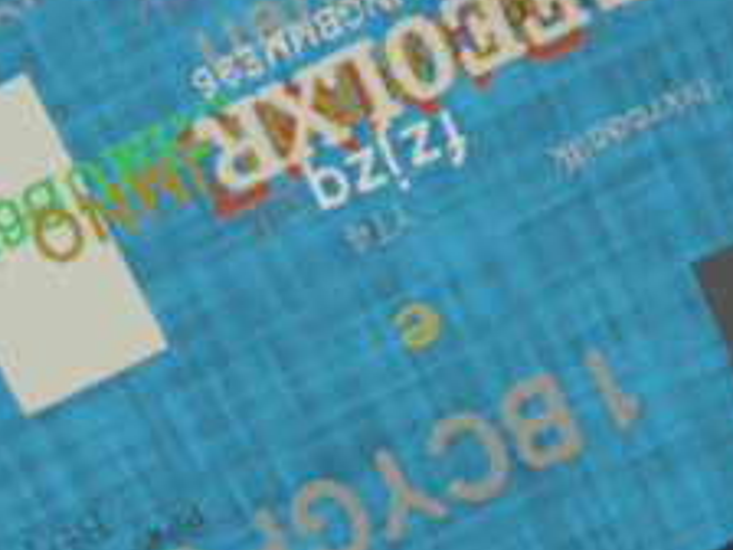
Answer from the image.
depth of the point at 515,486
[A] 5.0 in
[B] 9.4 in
[B] 9.4 in
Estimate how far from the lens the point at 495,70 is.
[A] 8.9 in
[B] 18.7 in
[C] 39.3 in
[A] 8.9 in
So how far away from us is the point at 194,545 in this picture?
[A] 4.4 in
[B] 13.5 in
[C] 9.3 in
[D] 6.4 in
[C] 9.3 in
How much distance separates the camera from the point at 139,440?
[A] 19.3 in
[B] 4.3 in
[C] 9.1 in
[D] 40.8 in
[C] 9.1 in
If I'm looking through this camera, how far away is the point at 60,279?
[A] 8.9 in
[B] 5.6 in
[A] 8.9 in
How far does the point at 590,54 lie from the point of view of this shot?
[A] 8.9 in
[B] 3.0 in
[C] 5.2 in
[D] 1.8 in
[A] 8.9 in
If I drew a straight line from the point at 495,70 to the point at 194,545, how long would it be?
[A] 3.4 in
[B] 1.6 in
[A] 3.4 in
